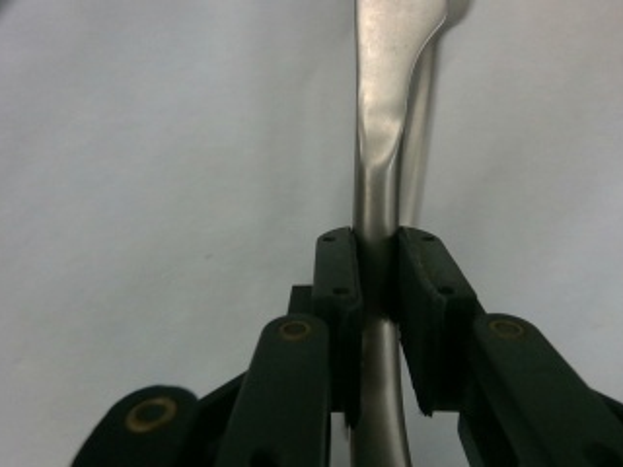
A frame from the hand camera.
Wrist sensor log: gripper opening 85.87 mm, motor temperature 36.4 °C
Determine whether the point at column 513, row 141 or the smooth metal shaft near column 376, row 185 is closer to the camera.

the smooth metal shaft near column 376, row 185

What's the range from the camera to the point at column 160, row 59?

12.2 cm

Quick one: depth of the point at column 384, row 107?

9.0 cm

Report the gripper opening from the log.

85.87 mm

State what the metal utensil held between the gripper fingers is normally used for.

cutting or spreading food

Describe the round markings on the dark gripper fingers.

brownish-gold rings

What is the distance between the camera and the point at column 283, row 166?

12.6 cm

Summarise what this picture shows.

A dark two-fingered gripper holds a silver metal table knife above a plain, pale surface.

